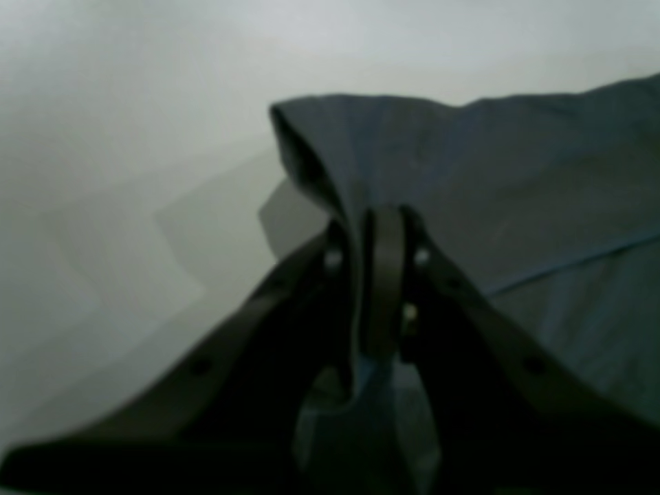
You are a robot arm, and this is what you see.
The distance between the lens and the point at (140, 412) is 2 in.
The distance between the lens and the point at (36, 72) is 5 in.
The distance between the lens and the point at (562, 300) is 6 in.
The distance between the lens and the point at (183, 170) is 5 in.
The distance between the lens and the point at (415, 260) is 4 in.
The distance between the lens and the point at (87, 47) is 5 in.
